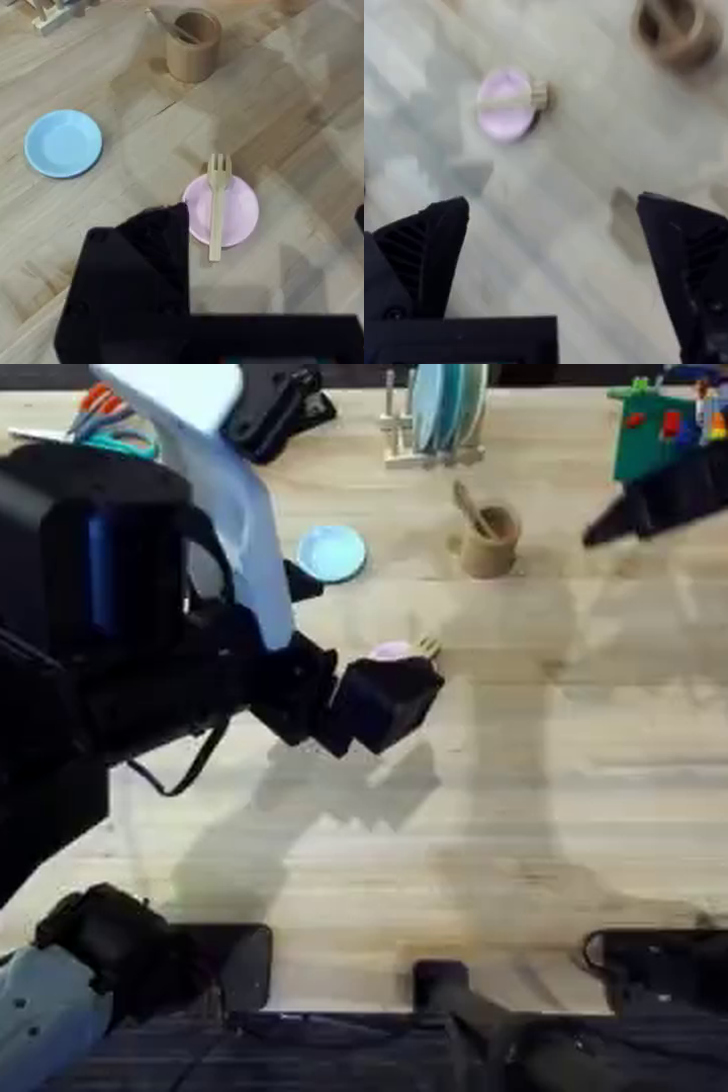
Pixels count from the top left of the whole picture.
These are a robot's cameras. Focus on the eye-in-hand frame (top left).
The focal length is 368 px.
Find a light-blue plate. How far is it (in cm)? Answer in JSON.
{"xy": [64, 143], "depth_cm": 39.3}
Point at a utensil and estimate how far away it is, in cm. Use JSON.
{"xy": [214, 205], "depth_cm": 37.6}
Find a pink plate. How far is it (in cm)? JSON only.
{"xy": [236, 211], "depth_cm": 37.9}
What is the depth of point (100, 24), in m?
0.46
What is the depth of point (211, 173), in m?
0.38
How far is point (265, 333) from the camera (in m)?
0.09
